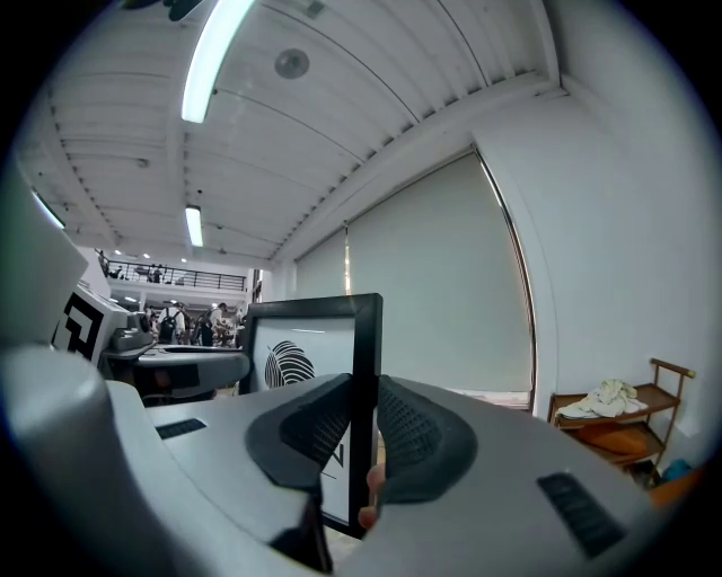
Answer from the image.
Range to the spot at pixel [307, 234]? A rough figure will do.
123 in

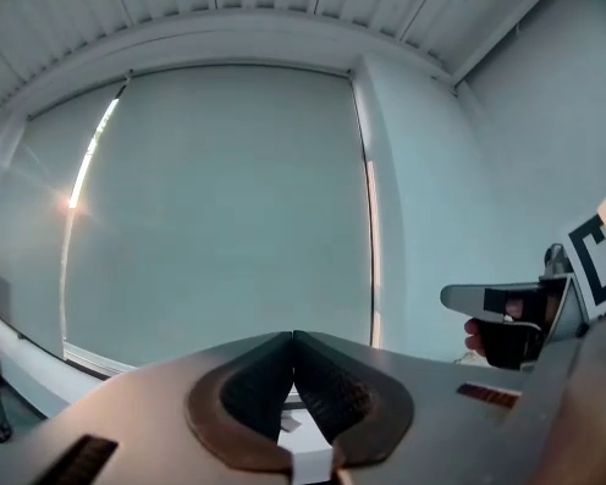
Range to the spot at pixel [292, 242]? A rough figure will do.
41 in

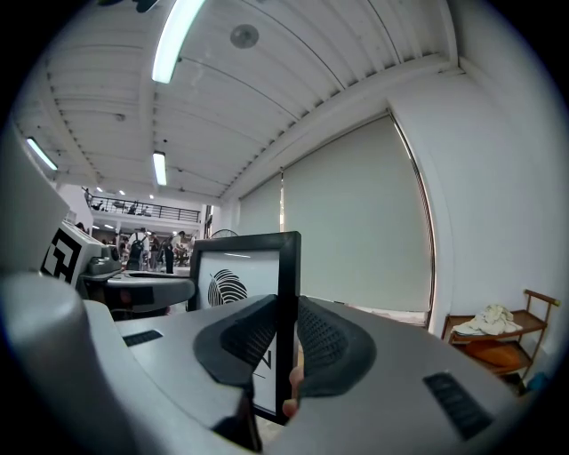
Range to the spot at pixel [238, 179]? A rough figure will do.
134 in

